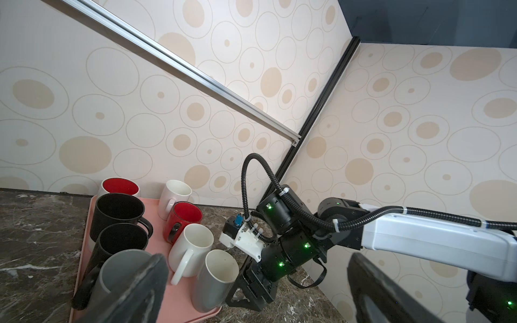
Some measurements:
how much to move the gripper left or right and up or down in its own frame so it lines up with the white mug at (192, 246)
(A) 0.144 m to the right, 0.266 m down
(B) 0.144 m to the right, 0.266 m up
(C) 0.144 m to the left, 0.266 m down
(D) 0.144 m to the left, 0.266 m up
(C) 0.144 m to the left, 0.266 m down
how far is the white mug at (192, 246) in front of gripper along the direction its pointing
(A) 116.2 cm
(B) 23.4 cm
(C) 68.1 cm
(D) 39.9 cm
(B) 23.4 cm
